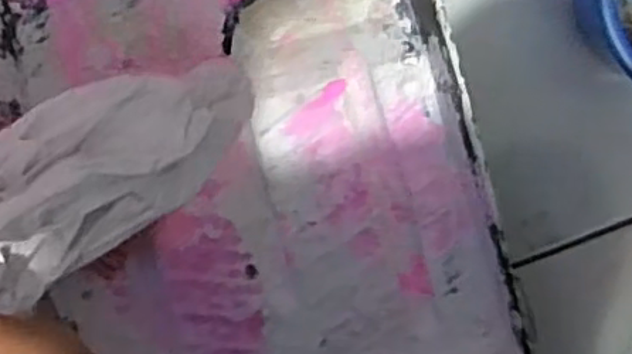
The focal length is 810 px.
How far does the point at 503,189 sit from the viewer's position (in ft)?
1.873

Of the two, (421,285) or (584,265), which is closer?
(421,285)

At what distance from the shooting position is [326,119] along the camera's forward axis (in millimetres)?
525

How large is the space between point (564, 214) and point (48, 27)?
379 mm

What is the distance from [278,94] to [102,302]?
0.589 ft

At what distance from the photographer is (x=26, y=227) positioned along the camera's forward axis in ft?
1.086

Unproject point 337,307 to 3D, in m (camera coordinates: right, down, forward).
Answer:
(0.015, 0.086, 0.539)

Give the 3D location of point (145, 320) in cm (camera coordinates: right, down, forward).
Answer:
(-11.1, 9.3, 54.2)

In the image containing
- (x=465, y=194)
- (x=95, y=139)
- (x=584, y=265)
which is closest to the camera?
(x=95, y=139)

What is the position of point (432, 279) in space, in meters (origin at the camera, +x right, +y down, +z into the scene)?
(0.077, 0.067, 0.532)

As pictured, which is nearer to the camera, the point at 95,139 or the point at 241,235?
the point at 95,139

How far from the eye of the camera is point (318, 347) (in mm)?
541

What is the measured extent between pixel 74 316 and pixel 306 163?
0.183m

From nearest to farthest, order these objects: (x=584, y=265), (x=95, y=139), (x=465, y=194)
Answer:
(x=95, y=139) < (x=465, y=194) < (x=584, y=265)

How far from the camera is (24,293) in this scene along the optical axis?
1.122ft

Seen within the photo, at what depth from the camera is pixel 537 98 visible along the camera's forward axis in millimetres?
557

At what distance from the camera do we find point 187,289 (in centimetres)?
54.3

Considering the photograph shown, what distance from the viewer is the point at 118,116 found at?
384 millimetres

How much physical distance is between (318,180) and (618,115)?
213 millimetres

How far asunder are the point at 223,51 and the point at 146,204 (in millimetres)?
175

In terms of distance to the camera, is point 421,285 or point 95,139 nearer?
point 95,139

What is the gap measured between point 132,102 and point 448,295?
0.252 meters

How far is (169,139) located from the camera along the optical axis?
38.6 centimetres
